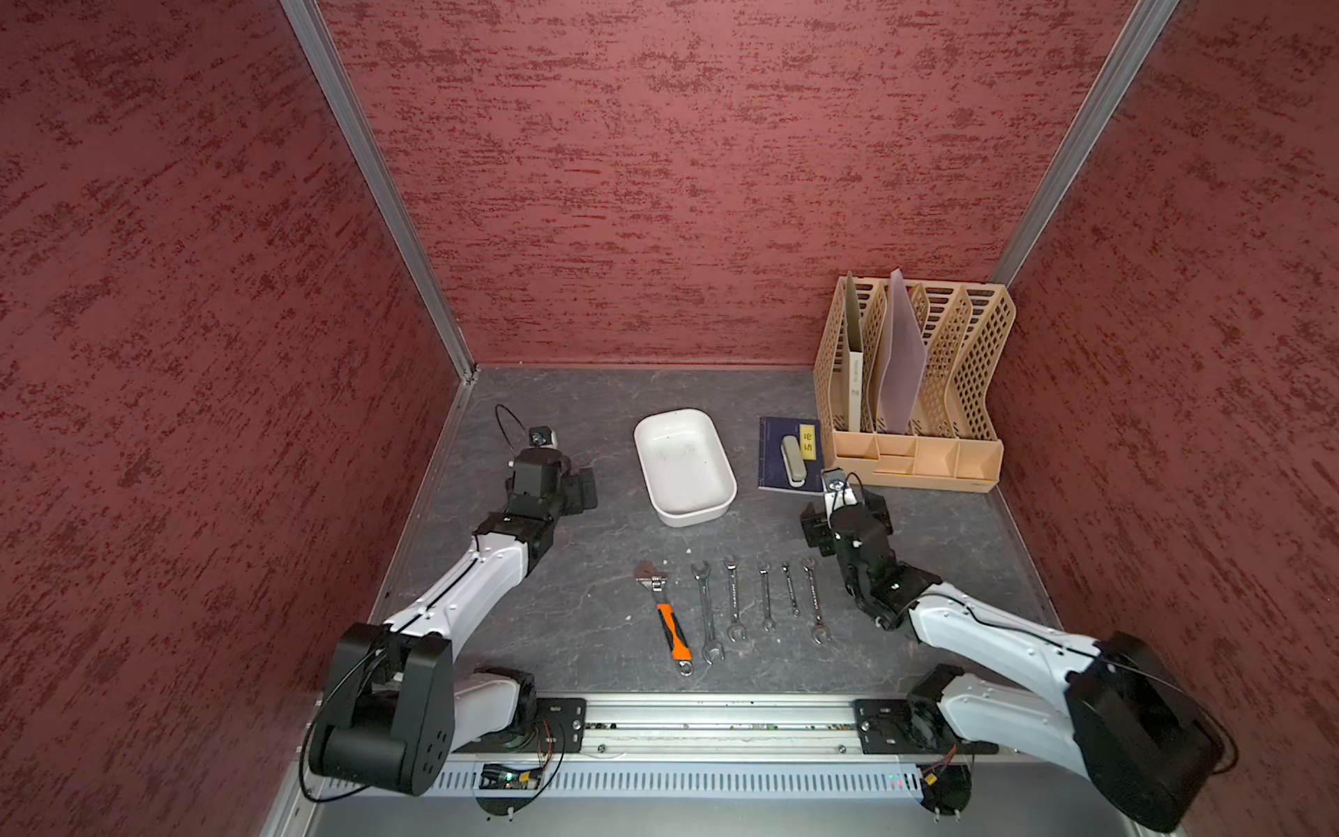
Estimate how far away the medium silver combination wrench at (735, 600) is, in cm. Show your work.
Physical size ≈ 13.6 cm
Edge pixels: (733, 559), (737, 641)
Size in the image = √((737 − 733)² + (641 − 559)²) = 82 px
Focal length ≈ 500 px
Distance from the camera = focal length × physical size ÷ size in the image = 500 × 13.6 ÷ 82 = 82.9 cm
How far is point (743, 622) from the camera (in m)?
0.857
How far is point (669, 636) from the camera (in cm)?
83.2
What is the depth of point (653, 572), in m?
0.902
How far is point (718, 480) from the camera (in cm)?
102.7
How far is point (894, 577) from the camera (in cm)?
66.6
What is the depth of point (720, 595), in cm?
88.6
